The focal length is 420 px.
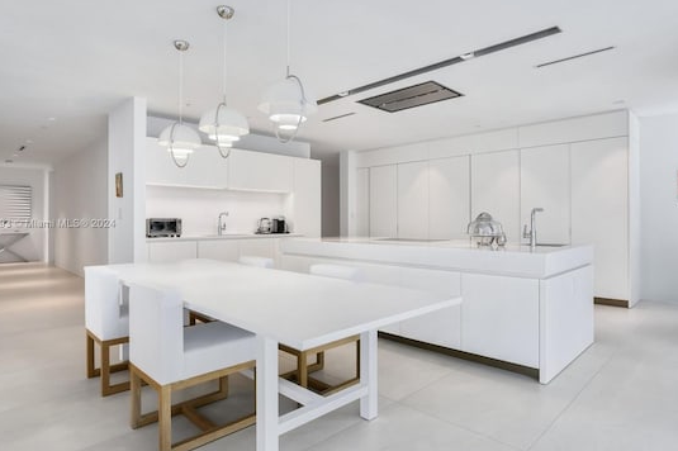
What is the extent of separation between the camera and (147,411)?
102 inches

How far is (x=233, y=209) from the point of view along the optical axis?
6.51 m

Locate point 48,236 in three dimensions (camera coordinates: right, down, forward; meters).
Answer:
(-7.85, 0.29, 11.86)

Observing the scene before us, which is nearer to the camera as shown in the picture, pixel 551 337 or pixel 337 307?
pixel 337 307

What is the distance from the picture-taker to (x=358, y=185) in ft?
27.7

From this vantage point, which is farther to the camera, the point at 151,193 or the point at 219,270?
the point at 151,193

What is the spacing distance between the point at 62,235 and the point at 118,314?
9.04 m

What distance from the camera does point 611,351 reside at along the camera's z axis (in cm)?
352

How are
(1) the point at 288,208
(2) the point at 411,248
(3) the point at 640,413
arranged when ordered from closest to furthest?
1. (3) the point at 640,413
2. (2) the point at 411,248
3. (1) the point at 288,208

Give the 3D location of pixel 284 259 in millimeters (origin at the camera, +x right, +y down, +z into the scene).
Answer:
(-607, 378, 4797)

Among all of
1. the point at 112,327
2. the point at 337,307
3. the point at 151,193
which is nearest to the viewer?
the point at 337,307

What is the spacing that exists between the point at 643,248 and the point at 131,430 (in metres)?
6.40

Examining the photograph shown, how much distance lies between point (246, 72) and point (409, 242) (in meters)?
2.21

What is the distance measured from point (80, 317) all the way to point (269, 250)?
2390 millimetres

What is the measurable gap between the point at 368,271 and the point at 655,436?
2349mm

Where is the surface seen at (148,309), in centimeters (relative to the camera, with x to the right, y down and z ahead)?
(-93, 41, 212)

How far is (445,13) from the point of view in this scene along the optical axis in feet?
9.13

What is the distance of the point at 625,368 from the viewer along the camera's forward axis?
314cm

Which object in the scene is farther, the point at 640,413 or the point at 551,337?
the point at 551,337

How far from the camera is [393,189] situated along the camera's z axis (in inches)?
308

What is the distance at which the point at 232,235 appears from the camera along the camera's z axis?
607 centimetres

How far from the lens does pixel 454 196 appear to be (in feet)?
22.6

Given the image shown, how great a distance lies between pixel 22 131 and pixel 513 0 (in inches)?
292
